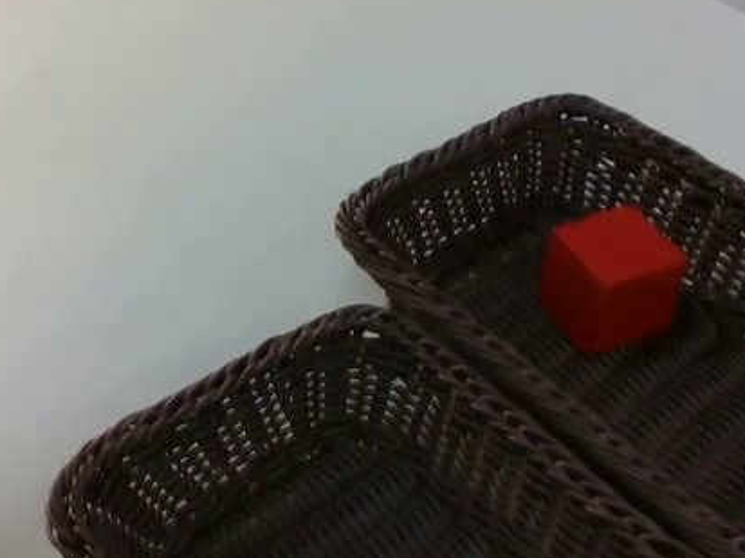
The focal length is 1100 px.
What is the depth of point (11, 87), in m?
0.775
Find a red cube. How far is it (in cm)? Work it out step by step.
Location: (610, 282)
Edges: (544, 301), (684, 254)
Size in pixels = √((684 − 544)² + (301 − 254)²) = 148 px
True size ≈ 7.4 cm
Distance from the camera = focal length × true size ÷ size in pixels = 1100 × 7.4 ÷ 148 = 55.0 cm
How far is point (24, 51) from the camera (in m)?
0.809
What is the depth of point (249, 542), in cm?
49.8
